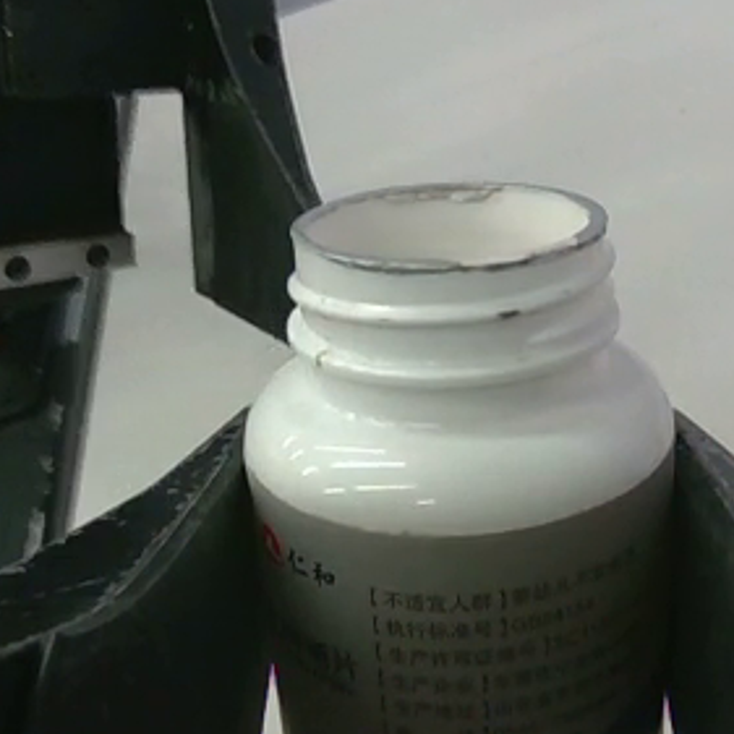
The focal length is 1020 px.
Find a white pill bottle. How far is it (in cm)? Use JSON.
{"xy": [463, 445], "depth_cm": 9.9}
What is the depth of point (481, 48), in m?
0.65
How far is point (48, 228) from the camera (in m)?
0.25
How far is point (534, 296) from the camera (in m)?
0.10
